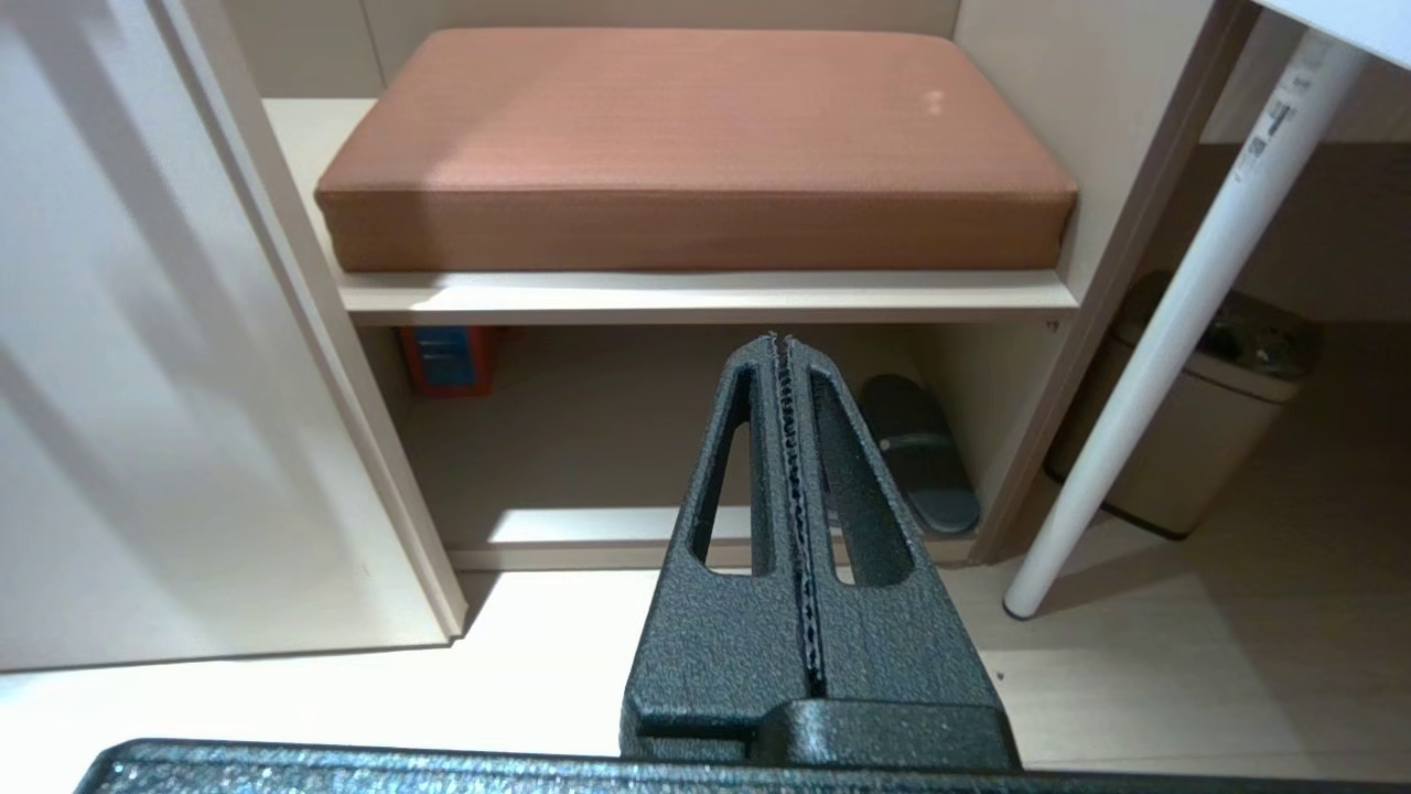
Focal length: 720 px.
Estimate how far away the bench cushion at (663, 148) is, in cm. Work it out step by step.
True size ≈ 66.6 cm
Edges: (341, 150), (1044, 147)
Size in pixels = √((1044 - 341)² + (150 - 147)²) = 703 px
Distance = focal length × true size / size in pixels = 720 × 66.6 / 703 = 68.2 cm
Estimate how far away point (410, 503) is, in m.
0.705
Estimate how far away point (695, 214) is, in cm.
64.1
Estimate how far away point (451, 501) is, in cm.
93.0
